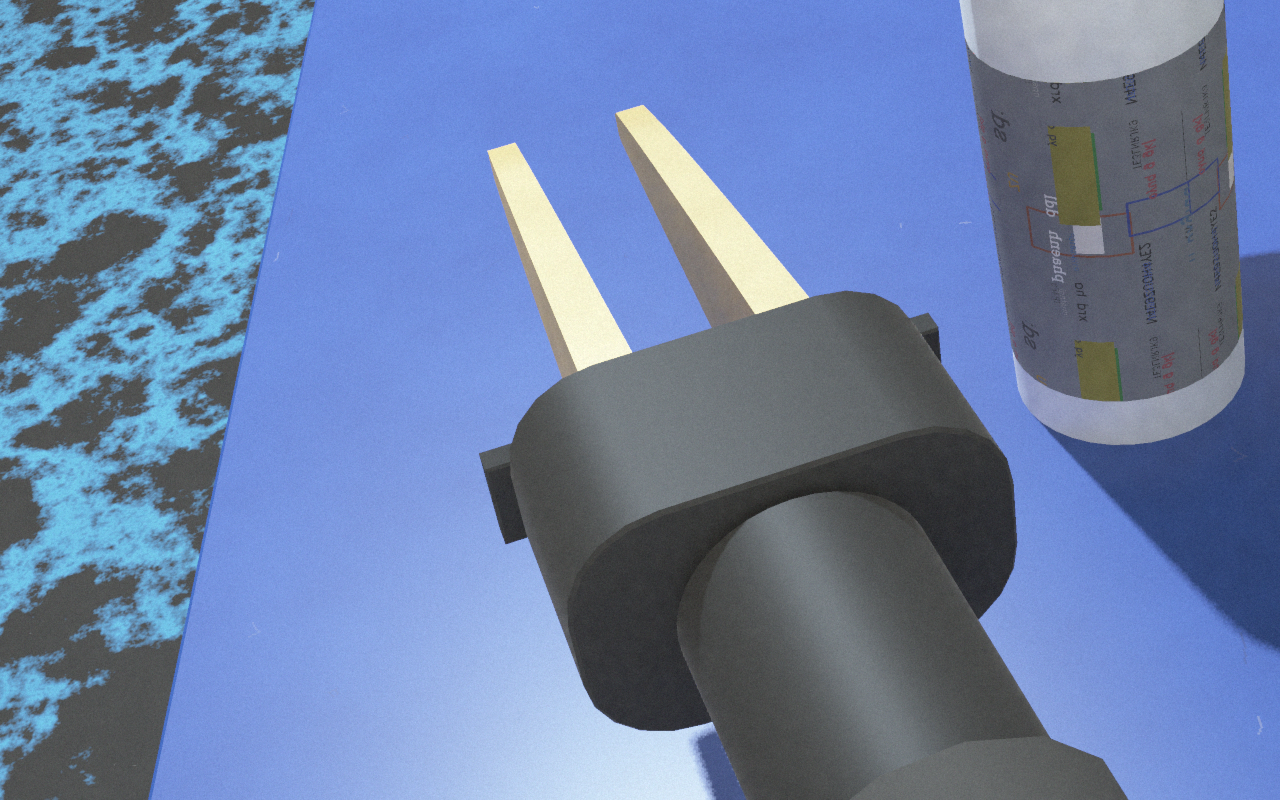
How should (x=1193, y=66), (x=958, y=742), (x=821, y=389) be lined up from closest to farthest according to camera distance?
(x=958, y=742) < (x=821, y=389) < (x=1193, y=66)

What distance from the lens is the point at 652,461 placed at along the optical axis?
13.66 inches

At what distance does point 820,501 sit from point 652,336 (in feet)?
0.906

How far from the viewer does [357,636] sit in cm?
54.4

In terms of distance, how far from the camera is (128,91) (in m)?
2.324

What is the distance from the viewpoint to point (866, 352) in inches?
14.19

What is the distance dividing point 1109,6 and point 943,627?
0.612ft

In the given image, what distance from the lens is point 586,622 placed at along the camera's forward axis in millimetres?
347

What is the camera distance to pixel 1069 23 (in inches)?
17.85

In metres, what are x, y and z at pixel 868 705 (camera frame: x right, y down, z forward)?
(0.033, 0.045, 0.304)

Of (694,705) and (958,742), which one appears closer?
(958,742)

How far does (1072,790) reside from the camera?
0.284m

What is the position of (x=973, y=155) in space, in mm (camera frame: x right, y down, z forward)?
(103, -76, 643)

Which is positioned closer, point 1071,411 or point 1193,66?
point 1193,66

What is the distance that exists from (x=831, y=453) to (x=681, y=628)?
0.126 ft

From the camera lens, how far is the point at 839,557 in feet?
1.074

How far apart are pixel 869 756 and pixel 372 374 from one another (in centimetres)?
35.5

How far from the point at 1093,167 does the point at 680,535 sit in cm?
18.4

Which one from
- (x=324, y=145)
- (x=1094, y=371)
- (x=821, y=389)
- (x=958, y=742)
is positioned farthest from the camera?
(x=324, y=145)

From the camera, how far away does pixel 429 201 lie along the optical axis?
2.278 feet

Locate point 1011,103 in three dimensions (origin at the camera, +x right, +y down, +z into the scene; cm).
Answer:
(8.5, -6.8, 47.7)

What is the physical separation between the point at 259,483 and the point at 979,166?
0.238 meters
